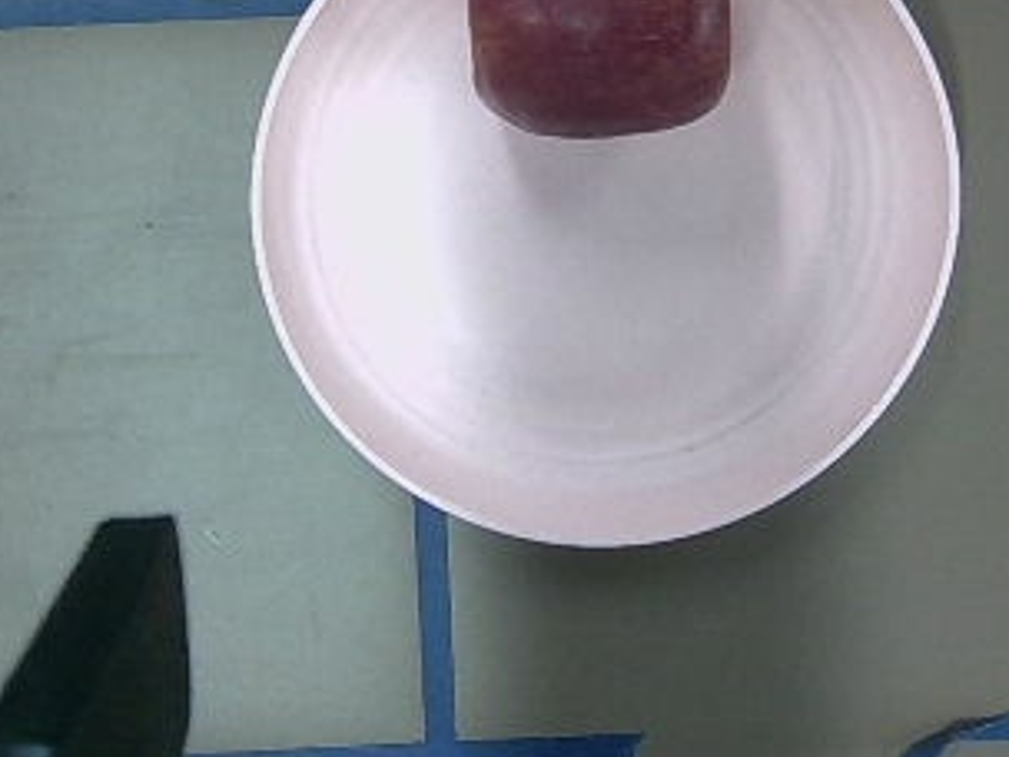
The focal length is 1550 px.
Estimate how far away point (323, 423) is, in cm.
46.7
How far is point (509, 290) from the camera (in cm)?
45.6
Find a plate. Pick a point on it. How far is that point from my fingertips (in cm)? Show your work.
Where the fingertips would meet: pixel (646, 557), depth ≈ 15.9 cm
Plate: pixel (592, 343), depth ≈ 46.0 cm
Forward = object depth - fingertip depth = 46.0 - 15.9 = 30.1 cm
Right of the fingertips ≈ 0.6 cm
Down from the fingertips ≈ 1.0 cm
Distance = √(forward² + right² + down²) = √(30.1² + 0.6² + 1.0²) = 30.1 cm
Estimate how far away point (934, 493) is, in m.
0.475
